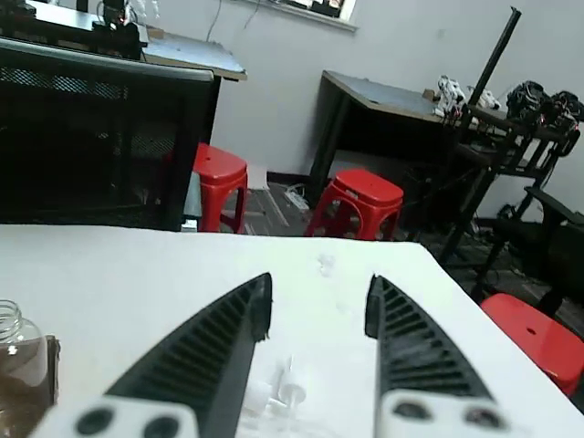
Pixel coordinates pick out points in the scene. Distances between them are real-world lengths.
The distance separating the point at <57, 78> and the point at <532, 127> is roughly 172.4 cm.
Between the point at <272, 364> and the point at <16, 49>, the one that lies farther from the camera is the point at <16, 49>.
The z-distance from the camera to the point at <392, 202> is 162.9 cm.
